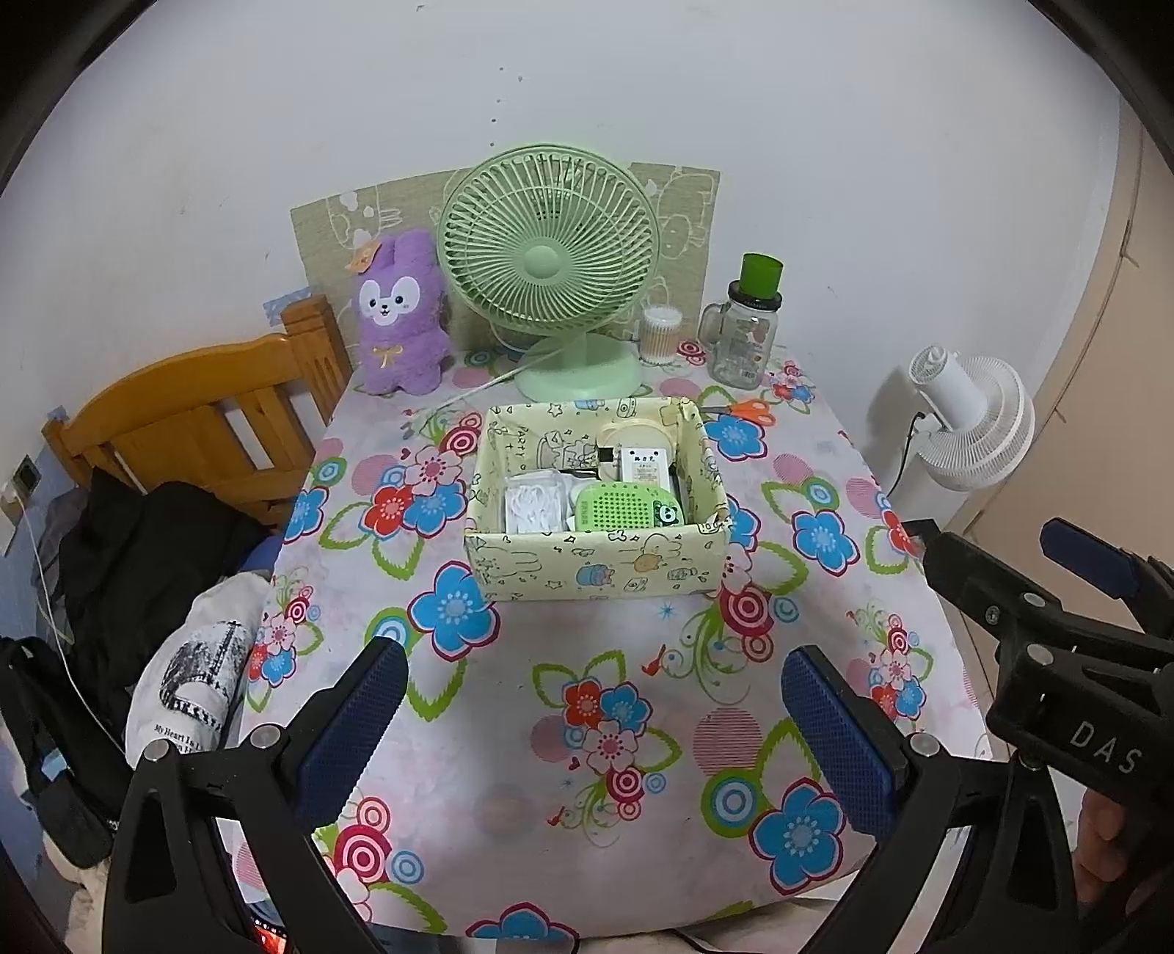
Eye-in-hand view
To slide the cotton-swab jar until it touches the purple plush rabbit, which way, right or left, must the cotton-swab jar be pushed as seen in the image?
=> left
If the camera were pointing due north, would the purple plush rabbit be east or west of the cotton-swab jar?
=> west
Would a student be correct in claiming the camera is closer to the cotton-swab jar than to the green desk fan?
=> no
